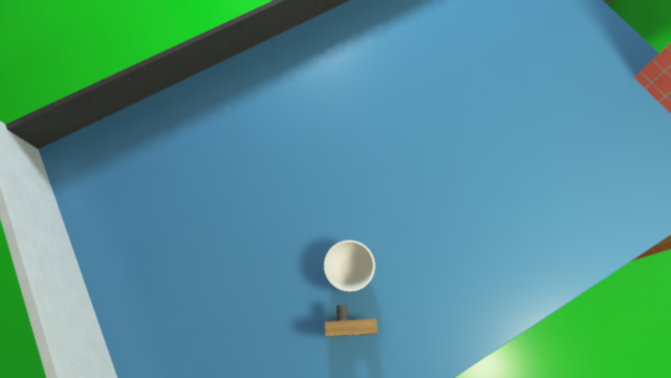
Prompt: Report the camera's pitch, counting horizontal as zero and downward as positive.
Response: 69°

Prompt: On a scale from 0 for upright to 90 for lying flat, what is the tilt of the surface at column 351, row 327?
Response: 90°

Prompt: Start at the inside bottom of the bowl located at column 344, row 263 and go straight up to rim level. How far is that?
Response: 6.7 cm

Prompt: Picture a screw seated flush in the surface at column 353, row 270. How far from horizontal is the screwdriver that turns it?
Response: 88°

